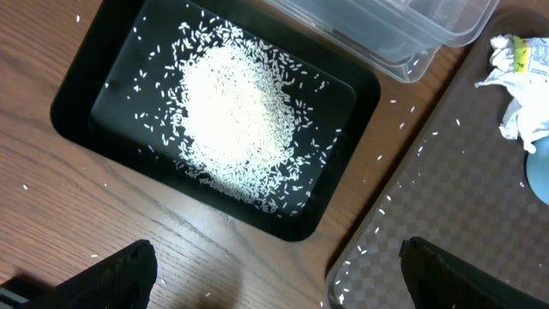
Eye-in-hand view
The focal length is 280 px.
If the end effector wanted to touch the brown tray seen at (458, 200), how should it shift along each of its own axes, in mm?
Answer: Right: 212mm; down: 116mm; forward: 195mm.
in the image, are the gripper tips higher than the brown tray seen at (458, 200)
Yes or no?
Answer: No.
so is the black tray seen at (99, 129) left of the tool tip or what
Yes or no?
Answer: Yes.
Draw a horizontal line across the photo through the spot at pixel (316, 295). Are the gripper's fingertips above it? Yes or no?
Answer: Yes.
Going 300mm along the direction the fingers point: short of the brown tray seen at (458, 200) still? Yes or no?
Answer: No.
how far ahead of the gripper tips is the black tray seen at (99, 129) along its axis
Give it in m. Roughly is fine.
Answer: 0.20m.
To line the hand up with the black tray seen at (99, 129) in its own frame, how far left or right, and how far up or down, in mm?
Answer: Left: 184mm; down: 31mm.
